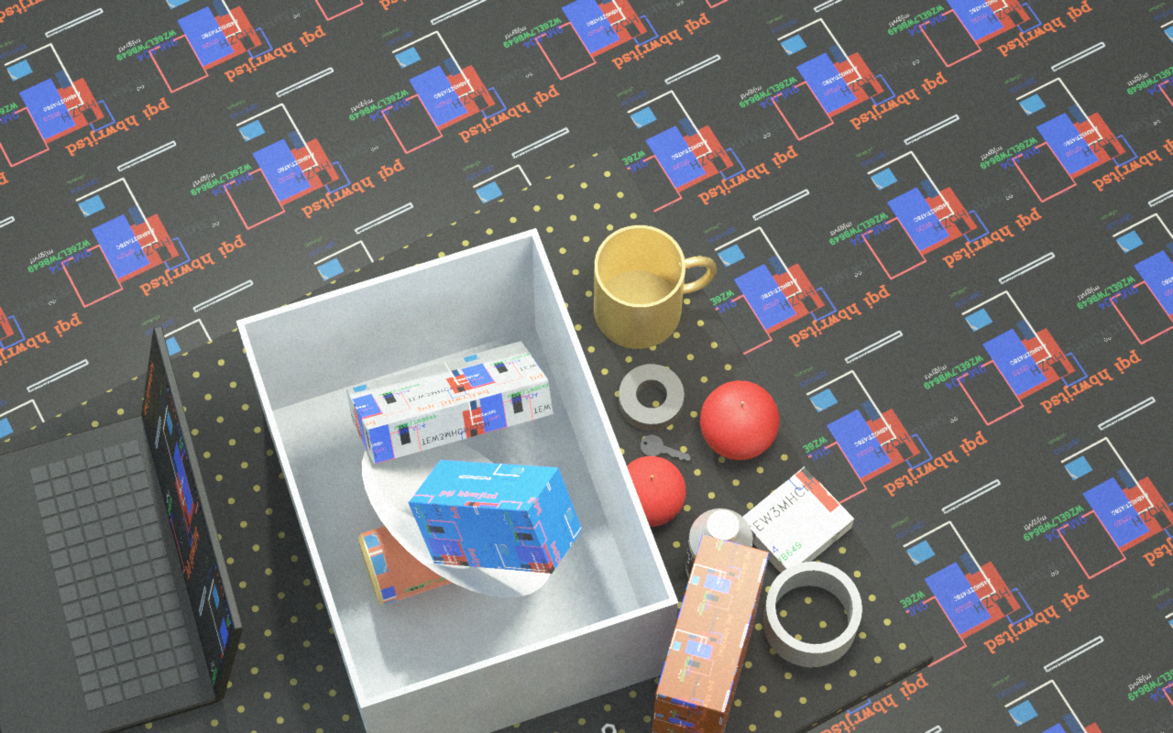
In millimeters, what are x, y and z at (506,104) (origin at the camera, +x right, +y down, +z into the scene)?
(-120, -392, 3773)

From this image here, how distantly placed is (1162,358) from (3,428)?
1654 mm

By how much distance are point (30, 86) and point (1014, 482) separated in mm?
1567

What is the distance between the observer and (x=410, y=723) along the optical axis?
233.6cm

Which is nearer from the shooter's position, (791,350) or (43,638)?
(43,638)

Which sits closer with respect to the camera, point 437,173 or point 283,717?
point 283,717

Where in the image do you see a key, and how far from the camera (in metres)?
[659,448], 2.573 metres

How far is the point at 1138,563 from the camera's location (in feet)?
11.448

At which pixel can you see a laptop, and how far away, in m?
[113, 574], 2.508 m

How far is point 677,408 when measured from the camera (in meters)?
2.574

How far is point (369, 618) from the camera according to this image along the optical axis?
2500mm

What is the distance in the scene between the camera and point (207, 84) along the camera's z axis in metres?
3.784

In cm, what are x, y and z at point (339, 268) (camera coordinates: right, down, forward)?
(-35.9, -14.2, 366.4)

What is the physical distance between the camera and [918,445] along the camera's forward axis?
3.558 metres

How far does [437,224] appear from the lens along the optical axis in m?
3.693

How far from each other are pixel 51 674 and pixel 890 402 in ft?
4.892

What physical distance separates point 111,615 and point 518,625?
15.83 inches

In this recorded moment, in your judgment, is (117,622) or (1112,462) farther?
(1112,462)

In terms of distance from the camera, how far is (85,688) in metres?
2.460
